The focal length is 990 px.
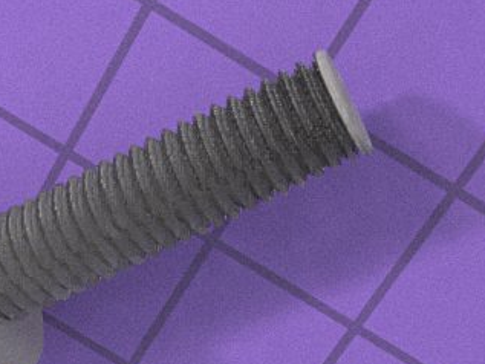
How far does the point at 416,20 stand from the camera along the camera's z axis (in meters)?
0.183

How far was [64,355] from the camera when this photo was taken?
20.6cm

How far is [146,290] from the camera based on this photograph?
20.1 centimetres

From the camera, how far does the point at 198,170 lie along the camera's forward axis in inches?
6.50

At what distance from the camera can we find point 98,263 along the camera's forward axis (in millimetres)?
173
